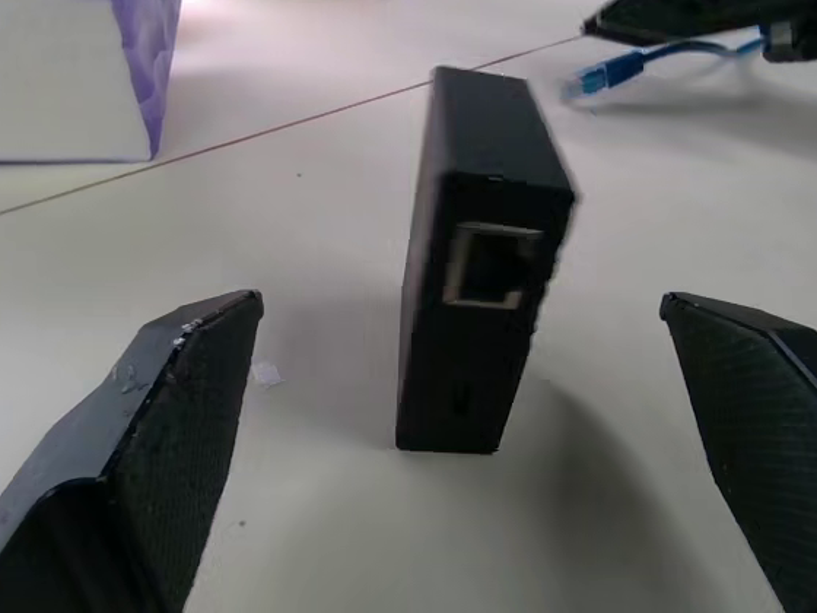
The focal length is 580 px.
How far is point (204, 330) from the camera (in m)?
0.079
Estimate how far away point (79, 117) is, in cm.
15.3
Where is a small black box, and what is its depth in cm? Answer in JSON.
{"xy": [495, 197], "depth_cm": 6.9}
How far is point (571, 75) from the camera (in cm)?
25.8
